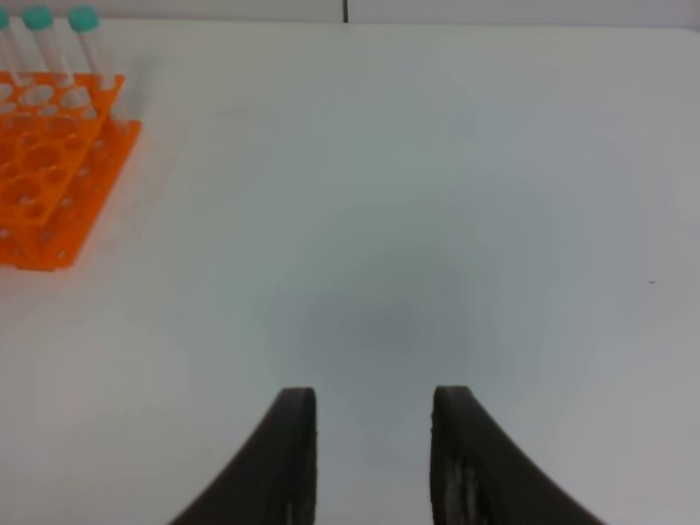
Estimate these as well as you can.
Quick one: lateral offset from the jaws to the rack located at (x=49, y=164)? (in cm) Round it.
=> 20 centimetres to the left
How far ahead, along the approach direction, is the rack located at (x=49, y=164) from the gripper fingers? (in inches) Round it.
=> Approximately 14 inches
